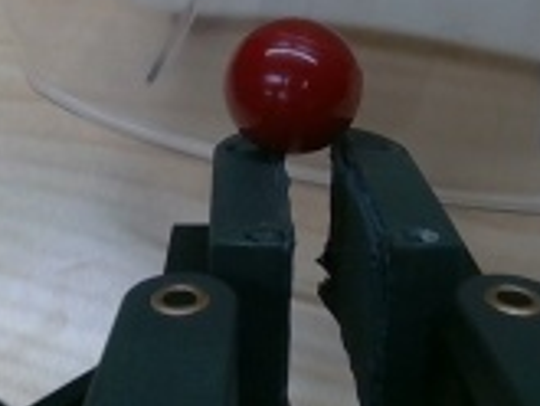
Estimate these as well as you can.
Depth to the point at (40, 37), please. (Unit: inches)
7.6 in

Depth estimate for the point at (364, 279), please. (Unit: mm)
82 mm

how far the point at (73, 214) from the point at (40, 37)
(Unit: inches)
2.4 in

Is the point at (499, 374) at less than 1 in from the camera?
nope

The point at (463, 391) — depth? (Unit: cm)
7.5 cm

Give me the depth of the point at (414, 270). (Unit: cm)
7.7 cm

